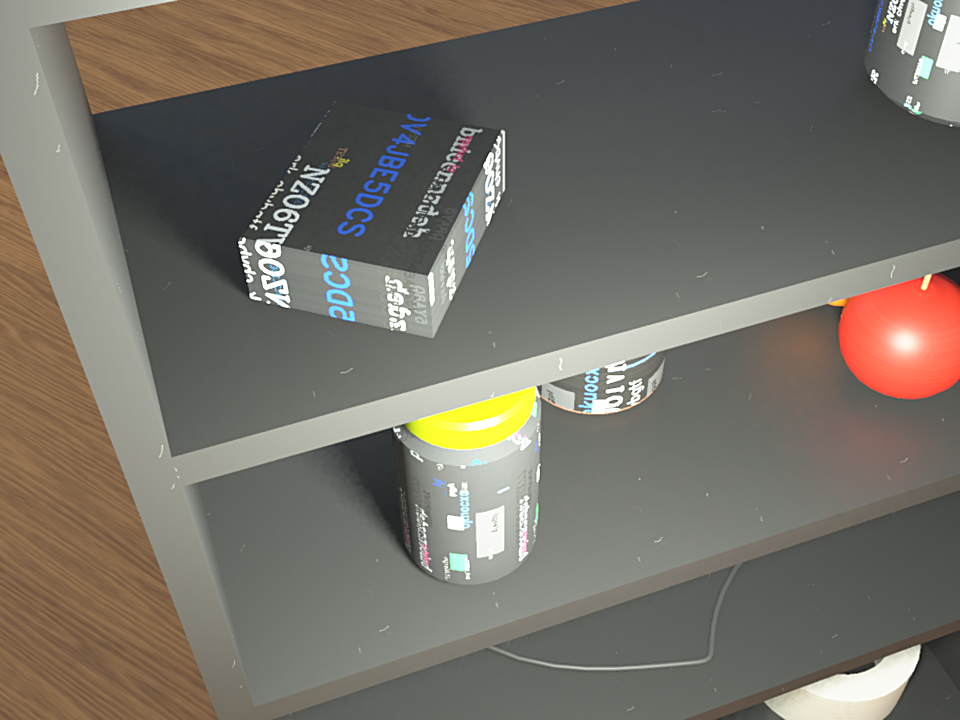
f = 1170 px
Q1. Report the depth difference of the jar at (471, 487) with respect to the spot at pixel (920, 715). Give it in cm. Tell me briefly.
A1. -35.7 cm, approximately.

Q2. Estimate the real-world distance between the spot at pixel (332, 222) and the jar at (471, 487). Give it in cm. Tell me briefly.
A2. Roughly 12.6 cm.

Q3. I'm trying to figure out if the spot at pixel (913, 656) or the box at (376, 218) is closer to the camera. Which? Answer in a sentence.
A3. The closer one is the box at (376, 218).

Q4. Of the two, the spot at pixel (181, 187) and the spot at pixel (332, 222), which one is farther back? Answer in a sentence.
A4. That would be the spot at pixel (181, 187).

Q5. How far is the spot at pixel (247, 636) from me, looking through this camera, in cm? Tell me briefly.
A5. Around 49.9 cm.

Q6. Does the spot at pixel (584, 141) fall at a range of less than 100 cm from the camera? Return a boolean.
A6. true

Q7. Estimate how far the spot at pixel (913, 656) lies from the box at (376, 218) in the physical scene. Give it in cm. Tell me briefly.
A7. About 57.5 cm apart.

